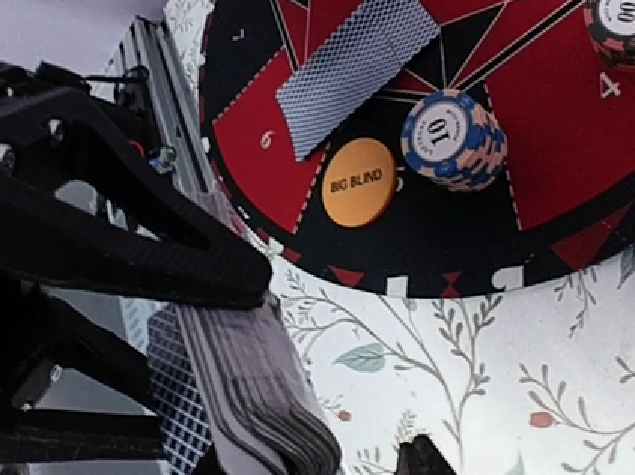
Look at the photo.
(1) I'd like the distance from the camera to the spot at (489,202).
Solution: It's roughly 21.7 cm from the lens.
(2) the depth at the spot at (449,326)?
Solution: It's roughly 22.3 cm from the lens.
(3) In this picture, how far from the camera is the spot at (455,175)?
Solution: Somewhere near 20.6 cm.
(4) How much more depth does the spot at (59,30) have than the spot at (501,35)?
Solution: Depth difference is 34.5 cm.
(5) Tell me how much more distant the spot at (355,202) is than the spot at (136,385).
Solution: Something like 12.0 cm.
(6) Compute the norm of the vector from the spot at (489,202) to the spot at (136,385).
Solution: They're about 16.1 cm apart.
